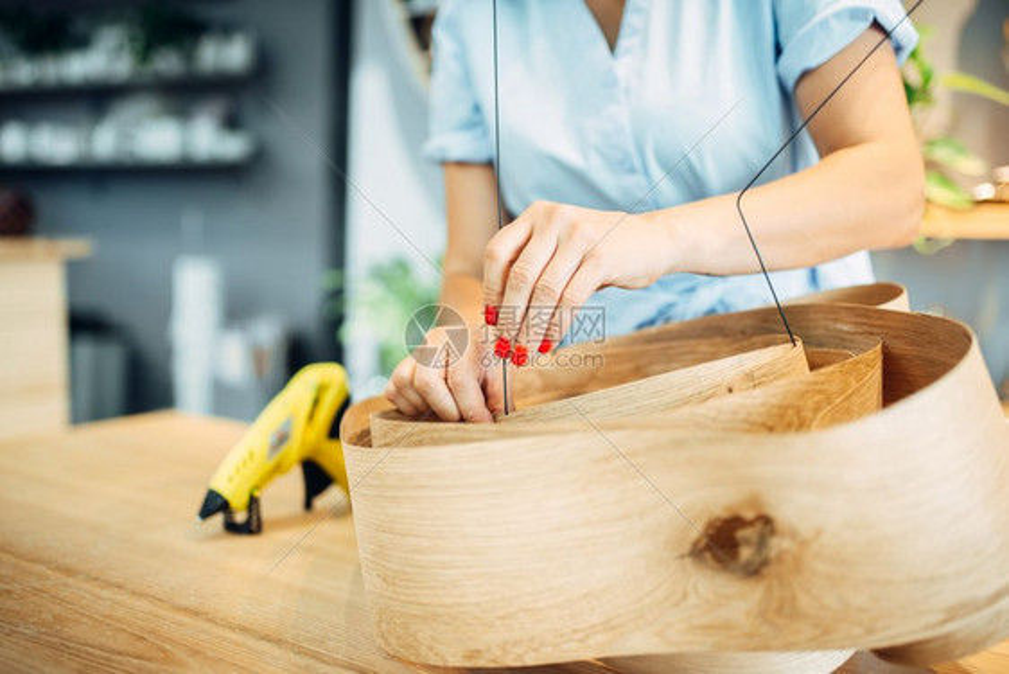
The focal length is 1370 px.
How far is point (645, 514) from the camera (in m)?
0.678
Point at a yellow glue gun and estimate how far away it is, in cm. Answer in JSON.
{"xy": [284, 448], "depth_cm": 104.9}
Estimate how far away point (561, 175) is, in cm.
112.8
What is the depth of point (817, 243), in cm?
93.7
